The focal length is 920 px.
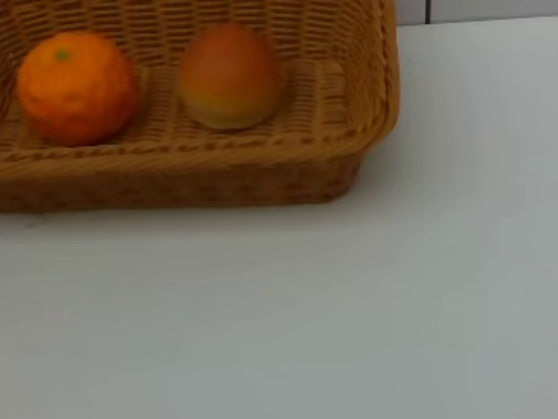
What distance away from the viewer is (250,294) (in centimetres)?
46.6

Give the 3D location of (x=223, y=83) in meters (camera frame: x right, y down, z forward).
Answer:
(-0.032, -0.073, 0.535)

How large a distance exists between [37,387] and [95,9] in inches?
10.63

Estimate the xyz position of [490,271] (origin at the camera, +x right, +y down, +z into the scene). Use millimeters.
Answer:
(106, 32, 463)

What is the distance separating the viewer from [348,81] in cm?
57.5

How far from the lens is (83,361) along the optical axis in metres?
0.443

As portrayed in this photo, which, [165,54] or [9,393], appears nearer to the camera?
[9,393]

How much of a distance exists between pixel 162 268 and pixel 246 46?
5.75 inches

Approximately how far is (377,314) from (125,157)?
0.490 feet

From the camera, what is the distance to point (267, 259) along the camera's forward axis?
483 mm

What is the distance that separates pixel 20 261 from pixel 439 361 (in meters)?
0.231

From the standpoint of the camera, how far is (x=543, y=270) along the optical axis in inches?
18.15

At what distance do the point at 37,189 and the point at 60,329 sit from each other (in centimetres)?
8.6

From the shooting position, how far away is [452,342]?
432mm

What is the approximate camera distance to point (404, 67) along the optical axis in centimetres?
59.6

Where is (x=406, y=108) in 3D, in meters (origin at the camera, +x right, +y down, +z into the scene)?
(0.077, -0.061, 0.566)

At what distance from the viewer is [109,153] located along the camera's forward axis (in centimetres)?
47.2

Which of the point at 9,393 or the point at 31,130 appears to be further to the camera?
the point at 31,130

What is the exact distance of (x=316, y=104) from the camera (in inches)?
22.43

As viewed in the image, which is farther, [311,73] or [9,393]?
[311,73]

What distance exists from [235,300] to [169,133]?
14.3 cm
